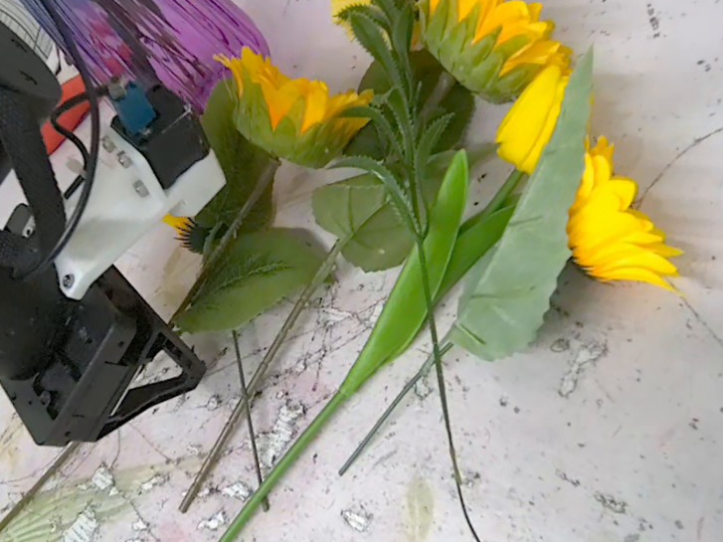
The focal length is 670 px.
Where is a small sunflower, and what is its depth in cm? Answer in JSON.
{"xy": [623, 251], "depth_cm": 23.6}
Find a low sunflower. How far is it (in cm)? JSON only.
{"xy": [304, 122], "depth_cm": 31.2}
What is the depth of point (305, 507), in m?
0.314
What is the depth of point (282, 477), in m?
0.328
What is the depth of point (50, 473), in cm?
43.5
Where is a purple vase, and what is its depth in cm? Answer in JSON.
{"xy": [151, 23], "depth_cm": 38.2}
